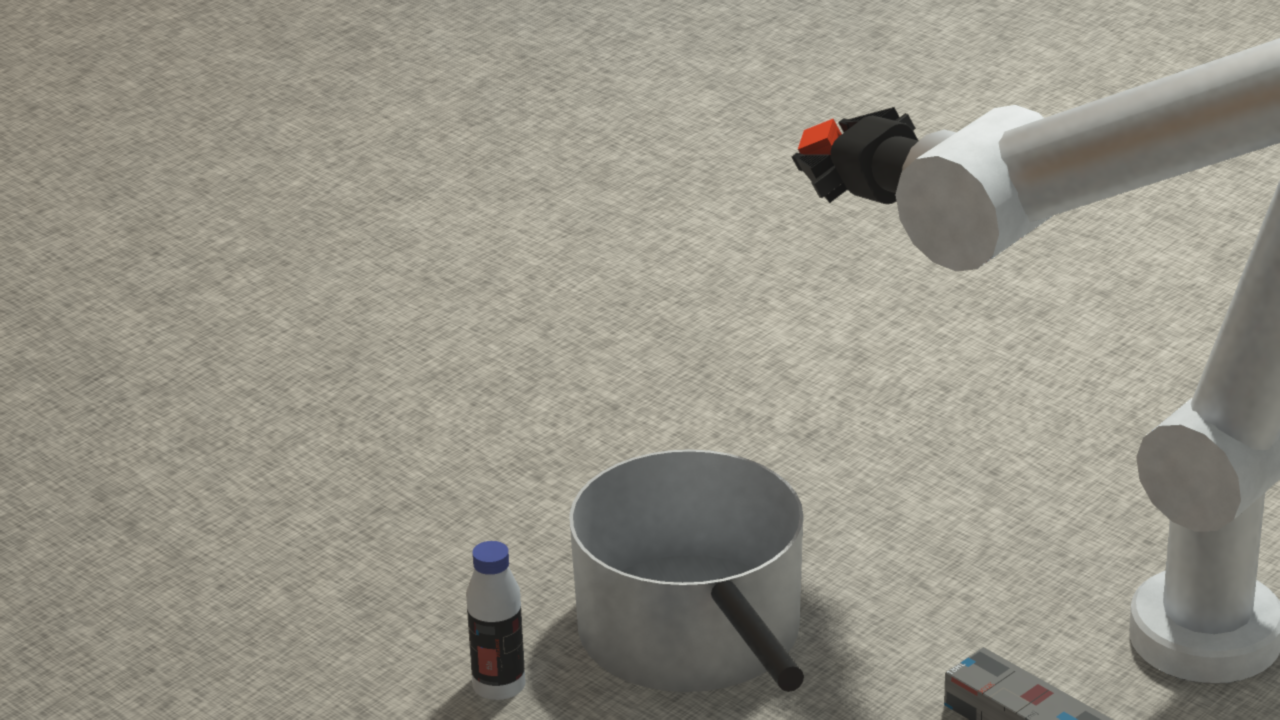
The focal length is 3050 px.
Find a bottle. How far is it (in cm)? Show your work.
Pixel: (495, 624)
Edge pixels: (468, 622), (521, 618)
Span in the image = √((521 − 468)² + (622 − 618)²) = 53 px
Physical span ≈ 4.4 cm
Depth = focal length × physical span ÷ span in the image = 3050 × 4.4 ÷ 53 = 253.2 cm
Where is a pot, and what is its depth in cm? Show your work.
Pixel: (685, 542)
Edge pixels: (574, 571), (801, 570)
Span in the image = √((801 − 574)² + (571 − 570)²) = 227 px
Physical span ≈ 19.2 cm
Depth = focal length × physical span ÷ span in the image = 3050 × 19.2 ÷ 227 = 258.0 cm
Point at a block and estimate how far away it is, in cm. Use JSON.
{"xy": [819, 138], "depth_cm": 265.9}
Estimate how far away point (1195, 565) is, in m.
2.55
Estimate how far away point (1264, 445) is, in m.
2.48
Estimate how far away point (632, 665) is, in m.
2.59
